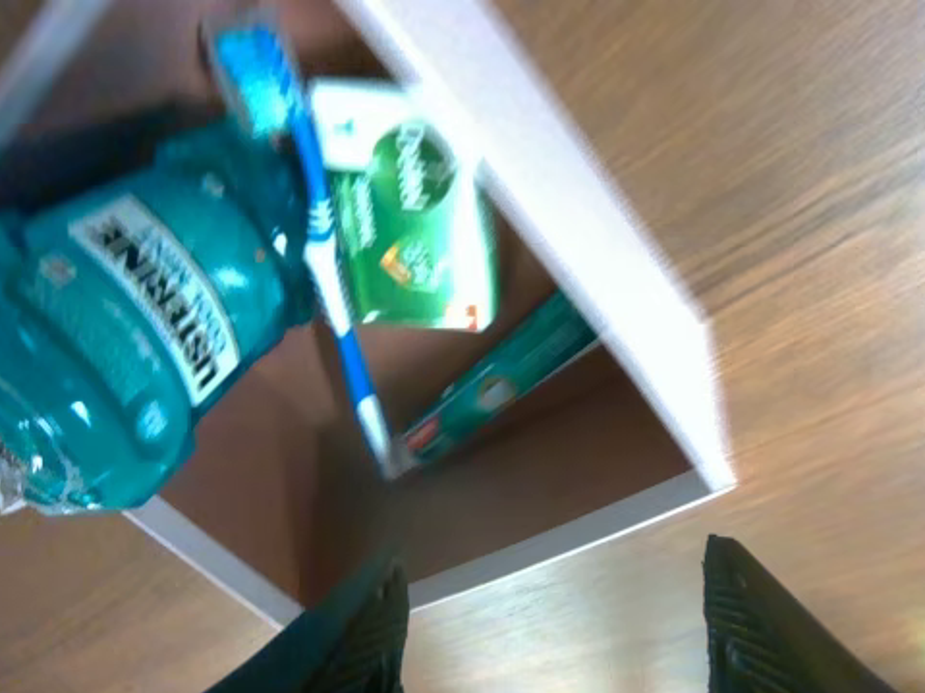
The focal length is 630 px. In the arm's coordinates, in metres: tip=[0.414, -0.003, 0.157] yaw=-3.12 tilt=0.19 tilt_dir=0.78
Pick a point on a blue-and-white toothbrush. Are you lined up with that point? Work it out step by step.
Blue-and-white toothbrush: at (257, 74)
Going straight down, the gripper lands at: (605, 216)
Error right in the image ≈ -0.109 m
Error up in the image ≈ 0.048 m
Image right, in the arm's axes = (cos(yaw), sin(yaw)) = (cos(-3.12), sin(-3.12)) = (-1.000, -0.022)
Image up, in the arm's axes = (-sin(yaw), cos(yaw)) = (0.022, -1.000)
Move = error right * image right + error up * image up = -0.109 * (-1.000, -0.022) + 0.048 * (0.022, -1.000) = (0.110, -0.046) m
Target = tip + move = (0.414, -0.003) + (0.110, -0.046) = (0.524, -0.049) m
Length of the move = sqrt(0.110^2 + (-0.046)^2) = 0.119 m
Lined up (within 0.02 m)? 0.119 >= 0.02, so no
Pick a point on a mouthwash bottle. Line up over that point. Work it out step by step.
Mouthwash bottle: at (114, 300)
Going straight down, the gripper lands at: (605, 216)
Error right in the image ≈ -0.116 m
Error up in the image ≈ 0.007 m (as if seen from straight overhead; perspective puts the point's pixel below the landing spot)
Image right, in the arm's axes = (cos(yaw), sin(yaw)) = (cos(-3.12), sin(-3.12)) = (-1.000, -0.022)
Image up, in the arm's axes = (-sin(yaw), cos(yaw)) = (0.022, -1.000)
Move = error right * image right + error up * image up = -0.116 * (-1.000, -0.022) + 0.007 * (0.022, -1.000) = (0.116, -0.004) m
Target = tip + move = (0.414, -0.003) + (0.116, -0.004) = (0.530, -0.007) m
Length of the move = sqrt(0.116^2 + (-0.004)^2) = 0.116 m
Lined up already (within 0.02 m)? 0.116 >= 0.02, so no
